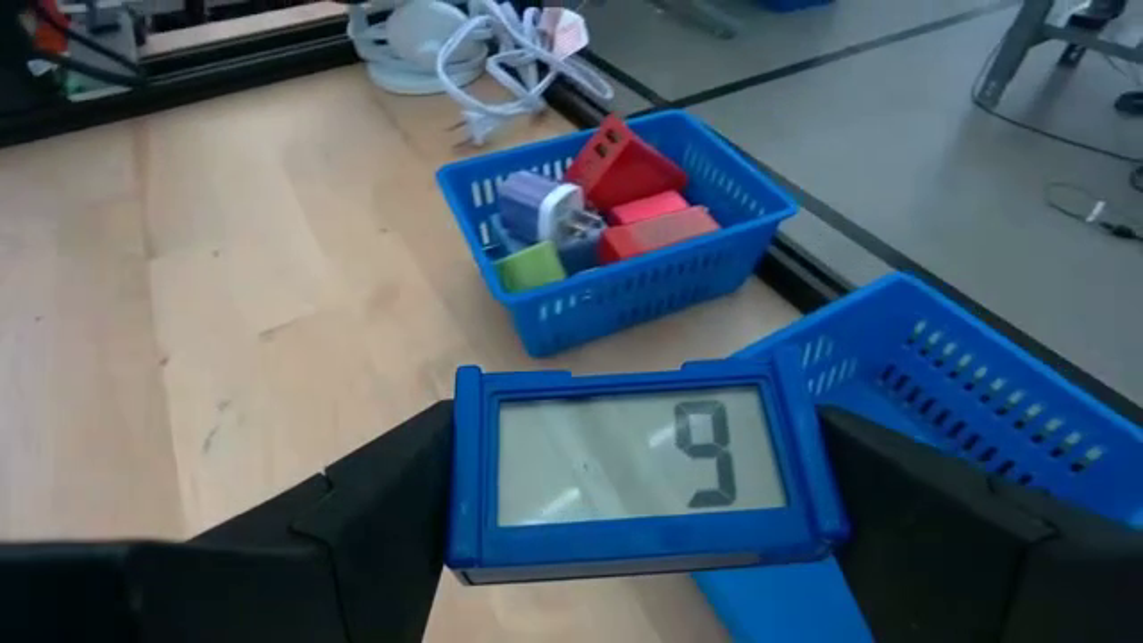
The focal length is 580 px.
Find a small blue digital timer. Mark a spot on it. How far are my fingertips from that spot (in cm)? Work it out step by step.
Where the fingertips would meet: pixel (629, 419), depth ~ 10.9 cm
Small blue digital timer: pixel (640, 472), depth ~ 9.4 cm
Forward = object depth - fingertip depth = 9.4 - 10.9 = -1.5 cm
Right of the fingertips ~ 0.0 cm
Down from the fingertips ~ 0.6 cm
Total distance = sqrt(forward**2 + right**2 + down**2) = sqrt((-1.5)**2 + 0.0**2 + 0.6**2) = 1.6 cm
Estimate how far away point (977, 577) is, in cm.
6.4
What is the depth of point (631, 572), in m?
0.09
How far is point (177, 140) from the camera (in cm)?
44.8
